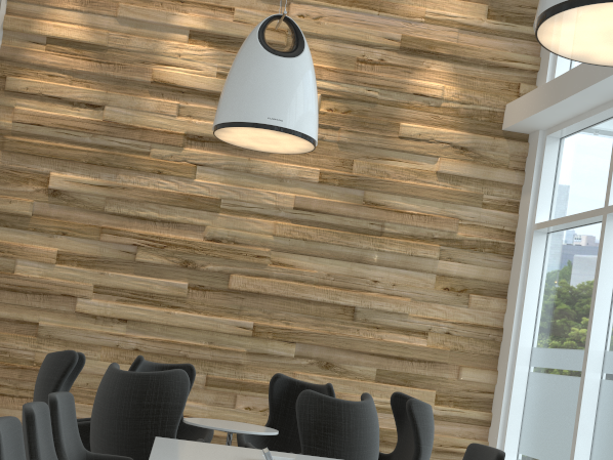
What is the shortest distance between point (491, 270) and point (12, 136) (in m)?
5.69

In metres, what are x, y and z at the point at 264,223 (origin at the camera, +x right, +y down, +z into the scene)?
(-0.48, -0.06, 10.53)

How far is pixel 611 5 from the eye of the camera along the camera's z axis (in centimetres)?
422

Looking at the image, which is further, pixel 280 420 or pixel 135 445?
pixel 280 420

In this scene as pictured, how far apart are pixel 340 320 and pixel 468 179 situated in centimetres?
223

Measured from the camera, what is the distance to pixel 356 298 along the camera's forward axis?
1049 cm

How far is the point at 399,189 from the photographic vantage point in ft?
35.1

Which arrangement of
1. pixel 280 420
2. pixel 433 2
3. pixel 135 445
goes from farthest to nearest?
pixel 433 2
pixel 280 420
pixel 135 445

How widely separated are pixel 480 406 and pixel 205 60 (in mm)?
5093

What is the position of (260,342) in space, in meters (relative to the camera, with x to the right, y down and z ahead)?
(-0.52, 1.29, 10.37)

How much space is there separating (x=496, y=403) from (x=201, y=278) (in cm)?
371

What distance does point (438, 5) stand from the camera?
11.0 metres

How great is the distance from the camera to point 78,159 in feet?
34.1

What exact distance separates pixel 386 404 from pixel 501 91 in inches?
153

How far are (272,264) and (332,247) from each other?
73 centimetres

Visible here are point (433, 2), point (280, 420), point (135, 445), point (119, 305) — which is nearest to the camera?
point (135, 445)

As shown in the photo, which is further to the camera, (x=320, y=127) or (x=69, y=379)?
(x=320, y=127)

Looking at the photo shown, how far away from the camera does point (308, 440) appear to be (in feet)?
19.9

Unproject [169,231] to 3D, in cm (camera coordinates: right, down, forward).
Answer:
(-156, 2, 1043)

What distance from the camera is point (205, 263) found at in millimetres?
10390

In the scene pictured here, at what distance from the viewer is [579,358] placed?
9.29m

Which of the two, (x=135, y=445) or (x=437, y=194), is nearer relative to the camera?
(x=135, y=445)

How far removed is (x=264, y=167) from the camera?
417 inches
